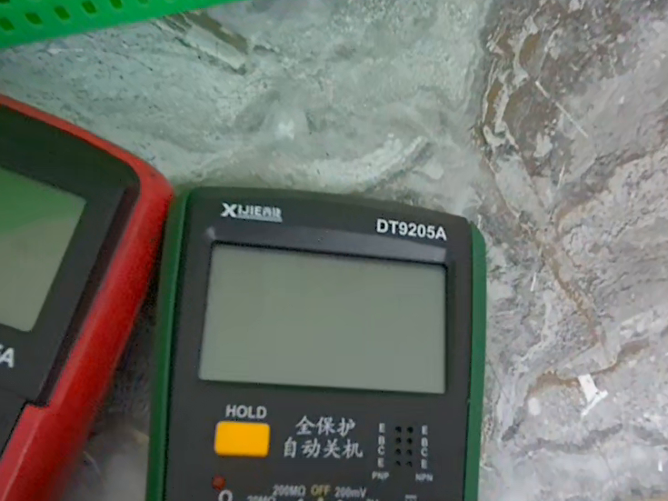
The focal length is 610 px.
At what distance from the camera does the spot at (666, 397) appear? around 18.2 cm
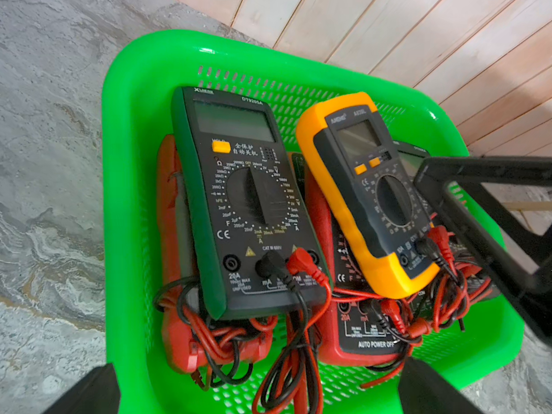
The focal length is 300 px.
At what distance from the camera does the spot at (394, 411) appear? around 19.9 cm
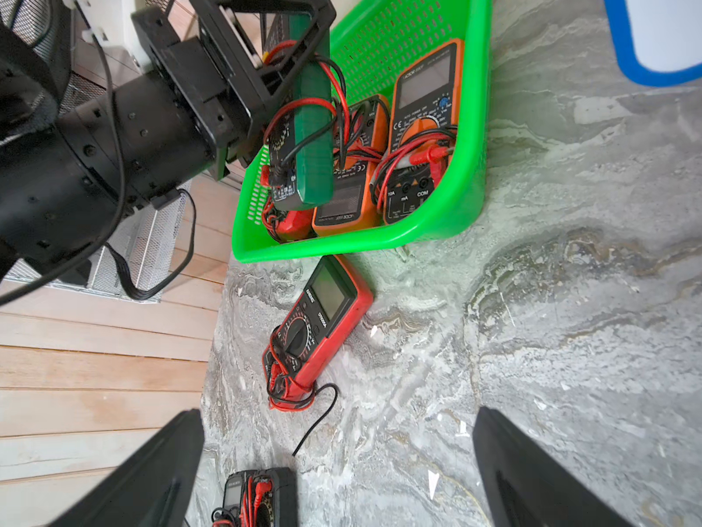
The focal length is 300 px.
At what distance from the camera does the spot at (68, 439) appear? around 53.1 cm
